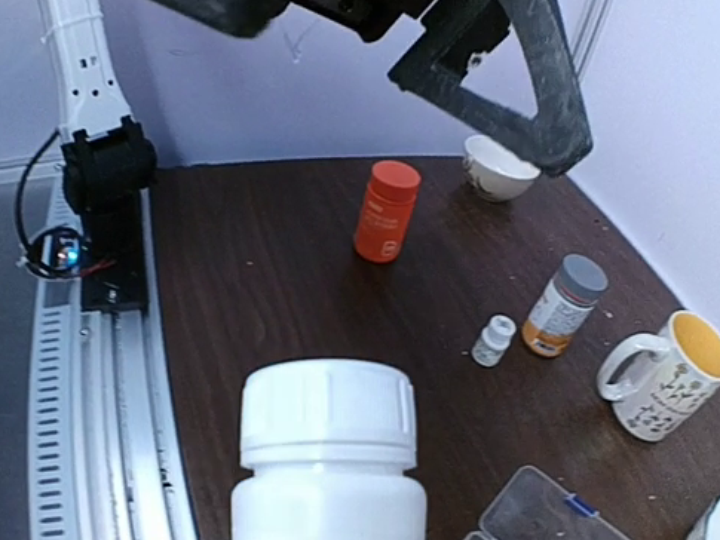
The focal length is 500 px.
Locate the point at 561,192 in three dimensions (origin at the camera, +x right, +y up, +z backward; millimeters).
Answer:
(345, 135, -811)

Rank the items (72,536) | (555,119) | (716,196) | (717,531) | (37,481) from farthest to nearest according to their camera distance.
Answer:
(716,196) > (717,531) > (37,481) > (72,536) > (555,119)

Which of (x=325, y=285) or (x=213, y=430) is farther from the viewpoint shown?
(x=325, y=285)

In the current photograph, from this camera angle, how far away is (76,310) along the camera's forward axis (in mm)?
438

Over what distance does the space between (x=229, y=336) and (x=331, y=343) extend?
0.321ft

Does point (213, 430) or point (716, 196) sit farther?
point (716, 196)

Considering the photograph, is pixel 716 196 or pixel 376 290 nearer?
pixel 376 290

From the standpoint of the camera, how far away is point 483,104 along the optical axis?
0.137 meters

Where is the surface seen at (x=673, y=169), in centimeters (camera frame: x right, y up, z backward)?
(49.5, 16.3, -68.3)

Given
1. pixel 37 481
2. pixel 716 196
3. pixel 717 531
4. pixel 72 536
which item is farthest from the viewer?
pixel 716 196

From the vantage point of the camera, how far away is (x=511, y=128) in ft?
0.426

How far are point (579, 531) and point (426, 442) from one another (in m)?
0.155

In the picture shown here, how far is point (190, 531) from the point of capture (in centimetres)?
31.9

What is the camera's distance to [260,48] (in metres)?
0.630

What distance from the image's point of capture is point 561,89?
0.118 metres

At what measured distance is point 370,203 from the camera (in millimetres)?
535

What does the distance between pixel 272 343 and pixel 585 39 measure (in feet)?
2.499

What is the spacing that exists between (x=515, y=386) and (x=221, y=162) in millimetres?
517

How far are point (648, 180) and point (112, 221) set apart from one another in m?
0.775

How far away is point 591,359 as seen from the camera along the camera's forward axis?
0.534 metres

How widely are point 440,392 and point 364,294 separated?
13.6cm

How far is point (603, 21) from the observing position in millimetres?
755

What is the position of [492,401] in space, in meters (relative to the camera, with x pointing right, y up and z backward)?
(0.129, -0.125, -0.465)
